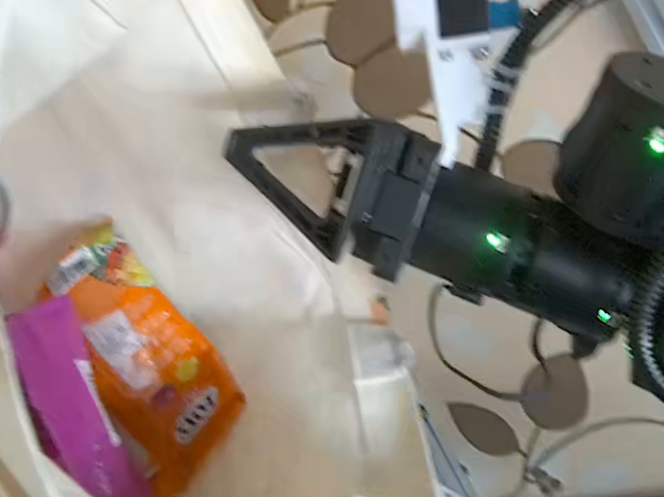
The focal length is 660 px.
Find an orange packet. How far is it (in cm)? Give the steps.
Position in the image: (164, 371)
Edge pixels: (98, 240), (202, 471)
Apparent size = sqrt((202 - 98)**2 + (471 - 240)**2) = 253 px
Real size ~ 14.0 cm
Distance from the camera = focal length * real size / apparent size = 660 * 14.0 / 253 = 36.5 cm
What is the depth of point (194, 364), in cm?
38.8
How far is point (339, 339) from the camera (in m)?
0.358
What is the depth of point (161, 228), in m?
0.394
